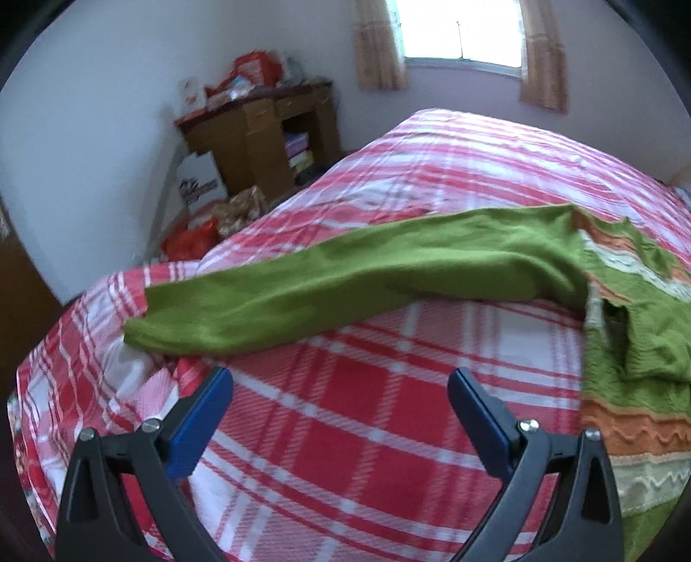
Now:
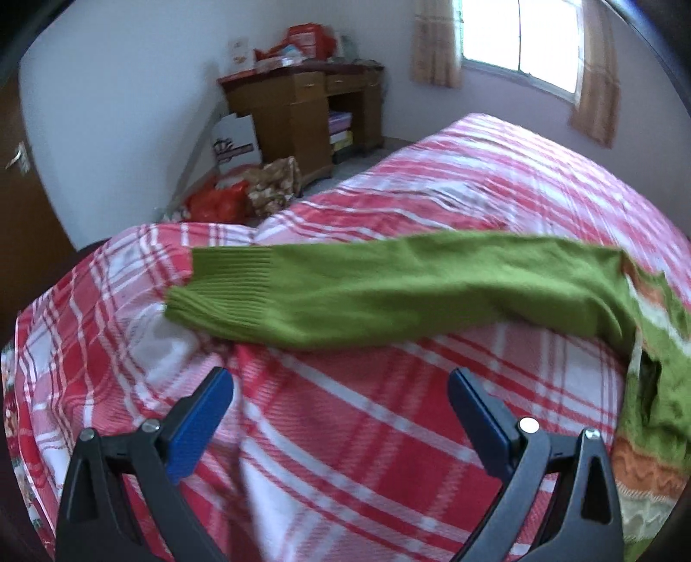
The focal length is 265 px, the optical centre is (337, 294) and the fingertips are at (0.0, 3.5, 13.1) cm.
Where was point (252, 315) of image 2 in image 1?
[189, 333]
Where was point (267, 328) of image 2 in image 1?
[201, 342]
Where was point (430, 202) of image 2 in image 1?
[349, 206]
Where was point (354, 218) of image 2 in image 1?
[282, 236]
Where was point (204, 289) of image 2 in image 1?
[155, 318]
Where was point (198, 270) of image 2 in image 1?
[151, 304]
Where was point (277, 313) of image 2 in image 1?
[208, 328]
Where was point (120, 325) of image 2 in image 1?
[98, 359]
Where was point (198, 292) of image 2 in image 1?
[150, 321]
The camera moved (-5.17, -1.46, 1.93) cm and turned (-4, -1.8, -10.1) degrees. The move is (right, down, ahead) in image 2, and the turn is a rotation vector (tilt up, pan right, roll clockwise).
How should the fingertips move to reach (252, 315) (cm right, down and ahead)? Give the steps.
In image 1: (189, 333)
Lens distortion: too large to triangulate
Depth: about 14.8 cm
Right of the camera: about -5.0 cm
Down from the camera: about 1.2 cm
From the fingertips = (right, down, depth) - fingertips = (-5.0, 1.2, 14.8) - (0.0, 3.5, 13.1) = (-5.0, -2.3, 1.7) cm
Is that point where the fingertips would close? no
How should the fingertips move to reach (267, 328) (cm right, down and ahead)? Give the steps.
In image 1: (201, 342)
Lens distortion: too large to triangulate
Depth: about 14.2 cm
Right of the camera: about -3.9 cm
Down from the camera: about 1.9 cm
From the fingertips = (right, down, depth) - fingertips = (-3.9, 1.9, 14.2) - (0.0, 3.5, 13.1) = (-3.9, -1.6, 1.1) cm
Is that point where the fingertips would close? no
